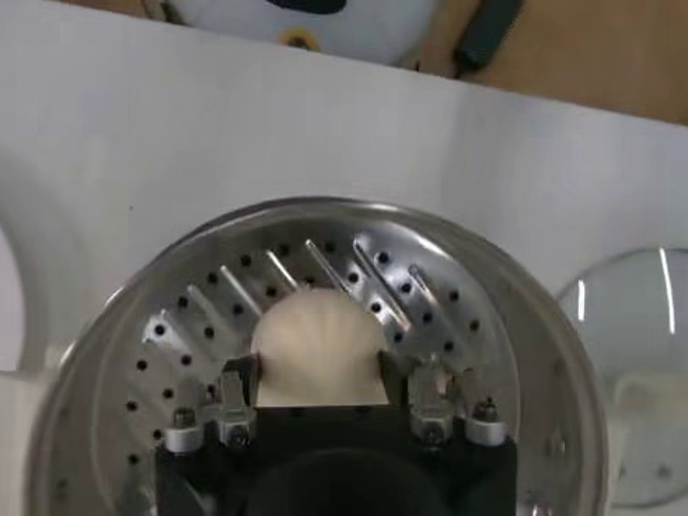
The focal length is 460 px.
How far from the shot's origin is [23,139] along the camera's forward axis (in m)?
0.375

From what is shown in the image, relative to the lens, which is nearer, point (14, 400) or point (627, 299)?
point (14, 400)

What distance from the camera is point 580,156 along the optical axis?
468mm

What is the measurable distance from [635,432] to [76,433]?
547 mm

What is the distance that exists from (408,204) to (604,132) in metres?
0.207

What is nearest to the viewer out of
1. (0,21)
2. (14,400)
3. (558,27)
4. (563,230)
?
(14,400)

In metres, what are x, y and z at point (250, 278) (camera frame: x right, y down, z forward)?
(-0.058, 0.012, 0.281)

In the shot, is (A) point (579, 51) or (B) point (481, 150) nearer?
(B) point (481, 150)

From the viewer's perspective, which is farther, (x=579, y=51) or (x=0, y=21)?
(x=579, y=51)

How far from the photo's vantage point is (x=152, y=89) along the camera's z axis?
390 mm

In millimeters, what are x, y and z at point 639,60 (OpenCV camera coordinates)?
(767, -512, 1261)

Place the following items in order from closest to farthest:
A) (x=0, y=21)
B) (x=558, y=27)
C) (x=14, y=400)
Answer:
(x=14, y=400)
(x=0, y=21)
(x=558, y=27)

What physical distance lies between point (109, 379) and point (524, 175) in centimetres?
40.1

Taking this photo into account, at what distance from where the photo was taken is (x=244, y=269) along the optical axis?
280 mm

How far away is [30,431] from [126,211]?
0.228 meters

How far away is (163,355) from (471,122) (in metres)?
0.341

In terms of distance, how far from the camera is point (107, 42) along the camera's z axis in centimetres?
37.8

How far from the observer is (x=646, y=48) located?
4.134 ft

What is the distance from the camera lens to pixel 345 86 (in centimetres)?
42.0

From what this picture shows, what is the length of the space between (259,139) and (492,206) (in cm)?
23.1

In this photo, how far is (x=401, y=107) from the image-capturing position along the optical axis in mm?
431

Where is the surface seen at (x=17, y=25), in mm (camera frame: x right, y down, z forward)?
(-271, -192, 363)

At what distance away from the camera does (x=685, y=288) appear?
1.673ft
